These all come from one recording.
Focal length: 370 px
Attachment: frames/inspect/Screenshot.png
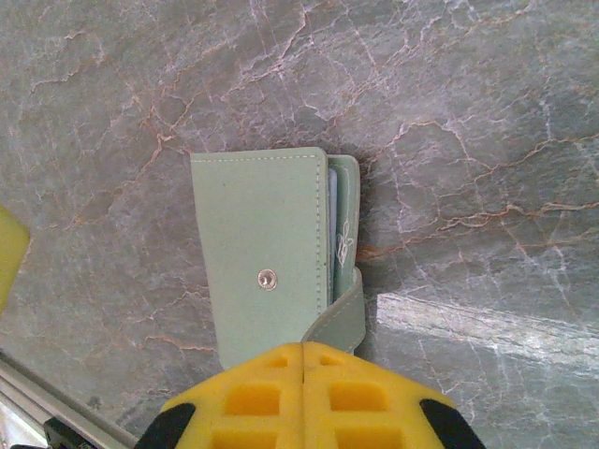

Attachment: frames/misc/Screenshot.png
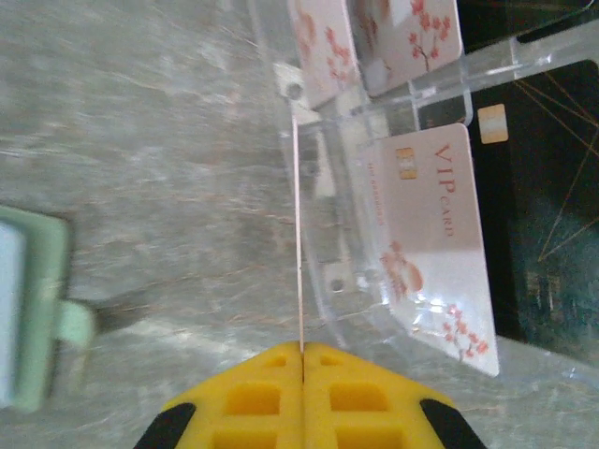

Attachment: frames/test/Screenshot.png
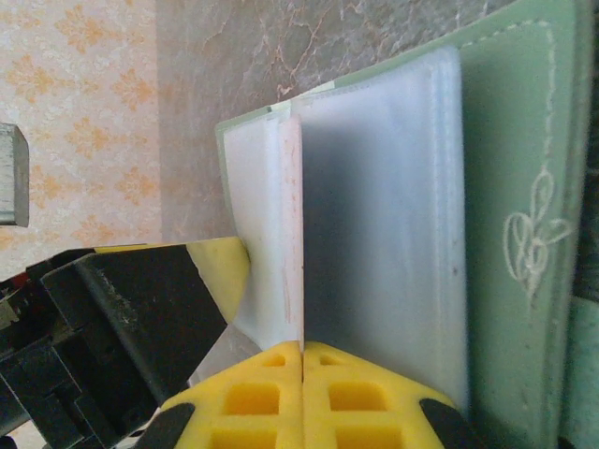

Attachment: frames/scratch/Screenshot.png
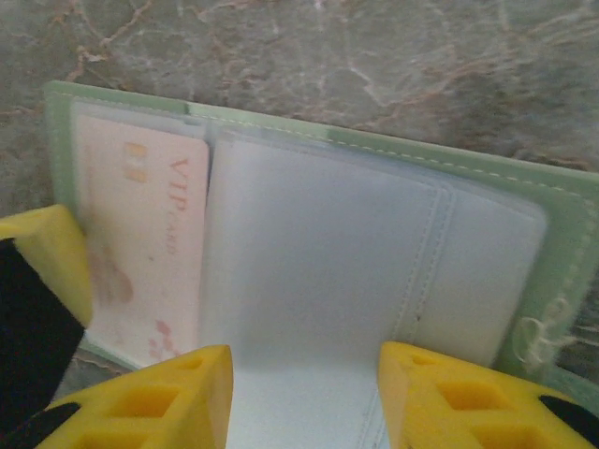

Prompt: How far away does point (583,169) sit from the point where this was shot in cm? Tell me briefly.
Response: Measured from the camera, point (583,169) is 7.0 cm away.

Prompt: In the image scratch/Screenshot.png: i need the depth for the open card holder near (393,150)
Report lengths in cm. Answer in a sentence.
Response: The z-distance from the camera to the open card holder near (393,150) is 8.5 cm.

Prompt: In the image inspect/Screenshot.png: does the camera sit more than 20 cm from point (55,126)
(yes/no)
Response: yes

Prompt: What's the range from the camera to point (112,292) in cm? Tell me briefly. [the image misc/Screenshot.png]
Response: The depth of point (112,292) is 18.7 cm.

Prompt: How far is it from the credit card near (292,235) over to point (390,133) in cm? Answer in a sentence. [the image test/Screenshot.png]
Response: Going straight from the credit card near (292,235) to point (390,133) covers 3.4 cm.

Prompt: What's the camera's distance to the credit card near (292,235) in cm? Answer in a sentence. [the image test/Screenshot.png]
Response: The credit card near (292,235) lies at roughly 9.2 cm from the camera.

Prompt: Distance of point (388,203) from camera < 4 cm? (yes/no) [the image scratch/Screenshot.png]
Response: no

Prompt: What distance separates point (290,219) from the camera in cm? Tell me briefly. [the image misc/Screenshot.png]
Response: The camera sees point (290,219) at a depth of 18.3 cm.

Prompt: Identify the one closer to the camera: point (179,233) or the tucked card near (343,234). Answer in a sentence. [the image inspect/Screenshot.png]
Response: Between the tucked card near (343,234) and point (179,233), the nearer to the camera turns out to be the tucked card near (343,234).

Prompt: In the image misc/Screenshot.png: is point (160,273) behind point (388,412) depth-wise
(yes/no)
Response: yes

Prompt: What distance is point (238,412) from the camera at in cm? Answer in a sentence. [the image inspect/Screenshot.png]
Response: From where the picture was taken, point (238,412) is about 7.3 cm away.

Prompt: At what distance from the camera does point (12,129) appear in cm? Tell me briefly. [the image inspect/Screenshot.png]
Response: The photo places point (12,129) at a depth of 29.8 cm.

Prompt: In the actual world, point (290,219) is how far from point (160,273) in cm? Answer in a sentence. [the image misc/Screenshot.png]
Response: Measured in 3D, the distance from point (290,219) to point (160,273) is 7.2 cm.

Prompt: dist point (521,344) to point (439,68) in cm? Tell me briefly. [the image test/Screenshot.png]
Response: The distance of point (521,344) from point (439,68) is about 4.9 cm.

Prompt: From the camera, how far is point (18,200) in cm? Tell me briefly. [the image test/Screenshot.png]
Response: From the lens, point (18,200) is about 15.4 cm away.

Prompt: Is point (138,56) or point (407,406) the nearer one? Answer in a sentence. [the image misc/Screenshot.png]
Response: The nearer to the camera, of point (138,56) and point (407,406), is point (407,406).

